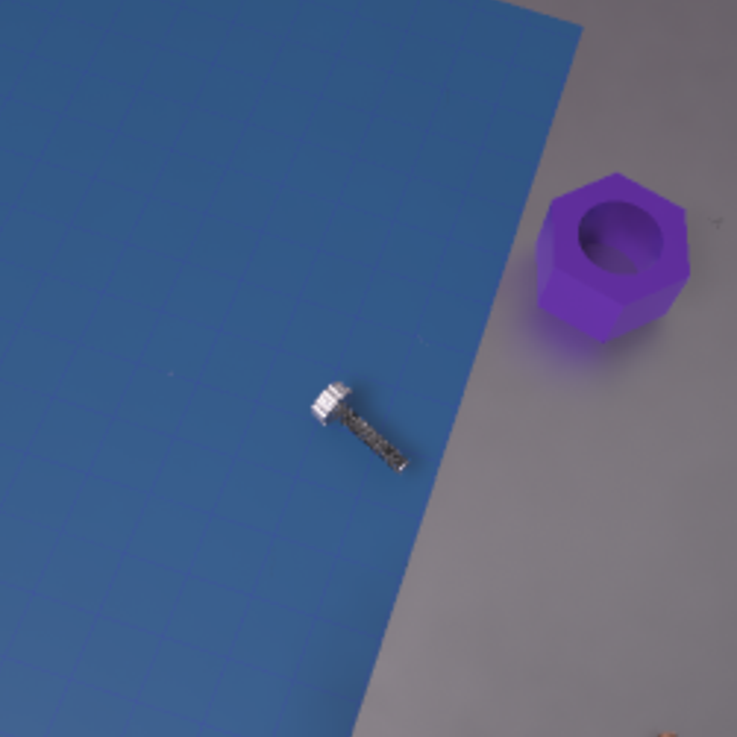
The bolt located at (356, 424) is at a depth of 11.0 in.
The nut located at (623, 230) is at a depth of 12.4 in.
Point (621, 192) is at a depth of 12.1 in.
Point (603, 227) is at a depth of 12.4 in.
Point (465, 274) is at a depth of 12.3 in.
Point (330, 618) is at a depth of 10.3 in.
